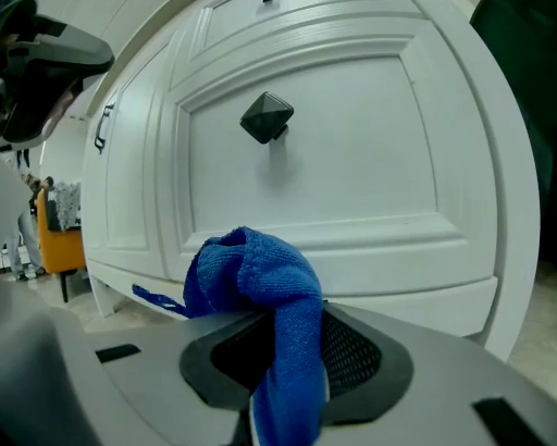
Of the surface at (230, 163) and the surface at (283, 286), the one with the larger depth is the surface at (230, 163).
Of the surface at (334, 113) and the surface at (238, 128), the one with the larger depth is the surface at (238, 128).
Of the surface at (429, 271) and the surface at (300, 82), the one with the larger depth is the surface at (300, 82).
